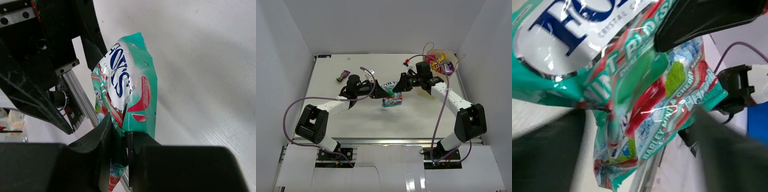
Q1. How far away from the fingertips is the packet at pixel (608, 33)? No need to be exact. Reply in plain English.
A1. Around 2in to the packet at pixel (608, 33).

